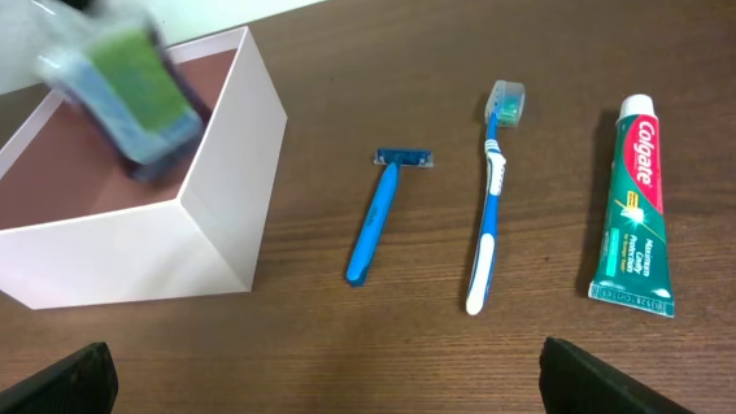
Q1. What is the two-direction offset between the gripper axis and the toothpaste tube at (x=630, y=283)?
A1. right 151 millimeters, then down 45 millimeters

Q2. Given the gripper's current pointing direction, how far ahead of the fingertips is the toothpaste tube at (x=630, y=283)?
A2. 99 millimeters

